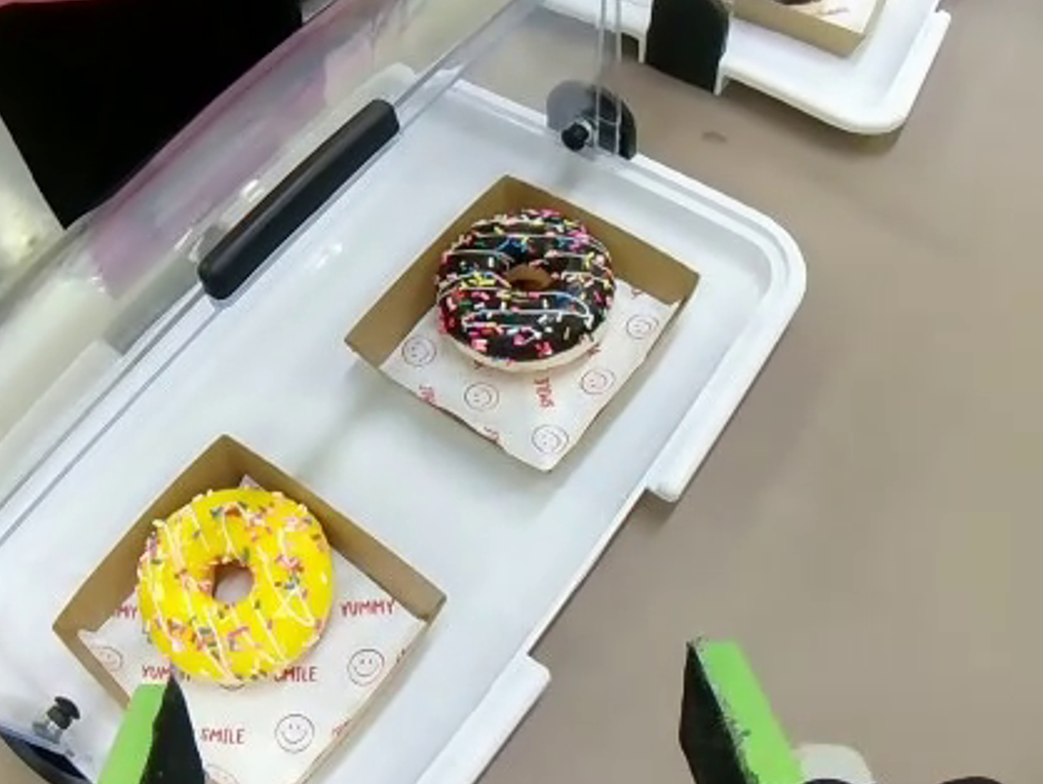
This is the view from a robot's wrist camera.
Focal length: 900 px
Which way, right or left in the camera's view, would the yellow donut seen at (x=258, y=530) move if kicked on the side turned away from the sprinkled chocolate donut seen at (x=525, y=285)?
right
Compared with the sprinkled chocolate donut seen at (x=525, y=285), does the yellow donut seen at (x=258, y=530) have more room between it and the photo's top edge?
yes
If a person has spotted the yellow donut seen at (x=258, y=530), is looking rightward in the picture the right advice for finding the sprinkled chocolate donut seen at (x=525, y=285)?
yes
If this image were a map with north pointing down, which of the sprinkled chocolate donut seen at (x=525, y=285) or the yellow donut seen at (x=258, y=530) would lie further north?
the yellow donut
